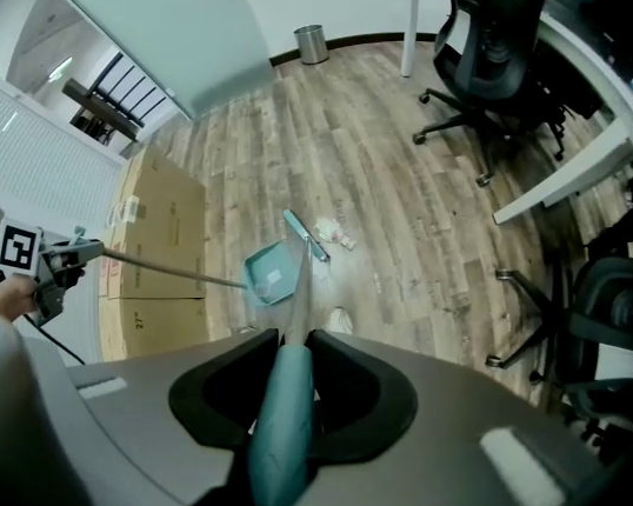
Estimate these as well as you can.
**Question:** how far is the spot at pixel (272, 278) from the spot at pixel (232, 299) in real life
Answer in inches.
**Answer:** 9.6

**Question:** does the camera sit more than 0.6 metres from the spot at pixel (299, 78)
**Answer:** Yes

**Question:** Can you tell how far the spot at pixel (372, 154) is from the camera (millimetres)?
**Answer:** 808

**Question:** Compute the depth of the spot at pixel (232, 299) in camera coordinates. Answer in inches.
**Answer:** 31.4

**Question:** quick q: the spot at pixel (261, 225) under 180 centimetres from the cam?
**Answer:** Yes

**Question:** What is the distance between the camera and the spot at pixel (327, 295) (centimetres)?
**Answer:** 72.9

